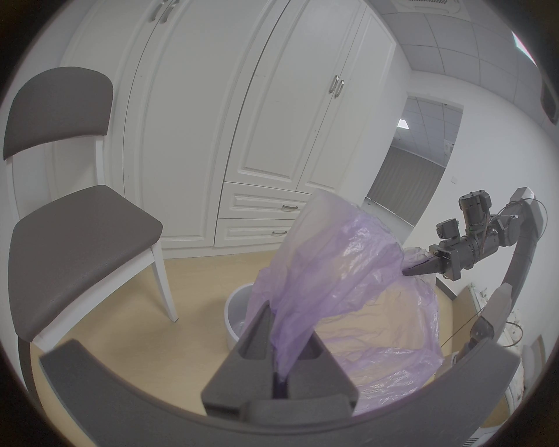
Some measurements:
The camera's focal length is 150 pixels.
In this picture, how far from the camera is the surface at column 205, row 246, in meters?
Maybe 0.75 m.
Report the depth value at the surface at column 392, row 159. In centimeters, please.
I'd estimate 513 cm.
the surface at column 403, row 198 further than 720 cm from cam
no
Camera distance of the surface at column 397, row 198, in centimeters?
The surface at column 397, row 198 sits about 513 cm away.
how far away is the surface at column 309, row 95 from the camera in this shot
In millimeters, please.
Maybe 537 mm.
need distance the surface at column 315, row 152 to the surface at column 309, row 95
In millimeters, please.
The distance is about 288 mm.
